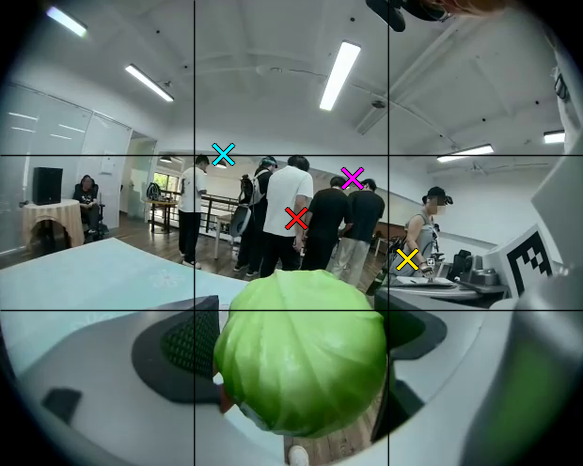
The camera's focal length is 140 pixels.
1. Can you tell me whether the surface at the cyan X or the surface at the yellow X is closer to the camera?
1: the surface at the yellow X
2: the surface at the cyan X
1
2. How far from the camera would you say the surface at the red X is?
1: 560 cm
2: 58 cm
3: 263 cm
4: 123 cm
4
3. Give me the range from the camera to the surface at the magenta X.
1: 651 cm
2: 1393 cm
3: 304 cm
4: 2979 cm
3
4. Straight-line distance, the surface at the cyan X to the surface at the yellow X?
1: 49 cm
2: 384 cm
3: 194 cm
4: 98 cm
2
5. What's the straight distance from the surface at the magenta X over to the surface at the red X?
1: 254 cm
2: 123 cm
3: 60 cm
1
